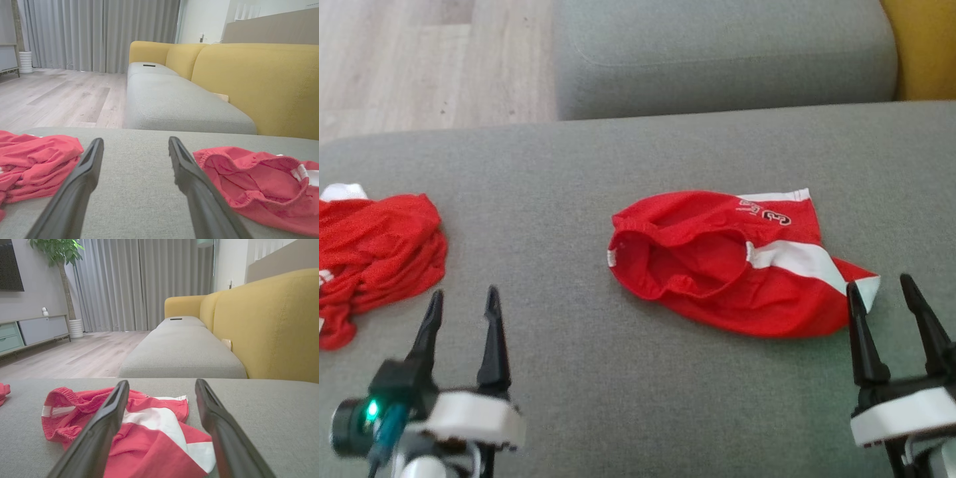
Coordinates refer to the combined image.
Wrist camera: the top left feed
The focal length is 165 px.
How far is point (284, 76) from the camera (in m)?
0.66
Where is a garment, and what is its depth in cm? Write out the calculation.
Location: (263, 188)
Edges: (265, 225), (280, 155)
Apparent size = sqrt((280 - 265)**2 + (225 - 155)**2) = 72 px
Real size ~ 10.7 cm
Distance = focal length * real size / apparent size = 165 * 10.7 / 72 = 24.5 cm
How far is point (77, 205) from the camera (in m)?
0.06
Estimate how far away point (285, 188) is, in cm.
24.1
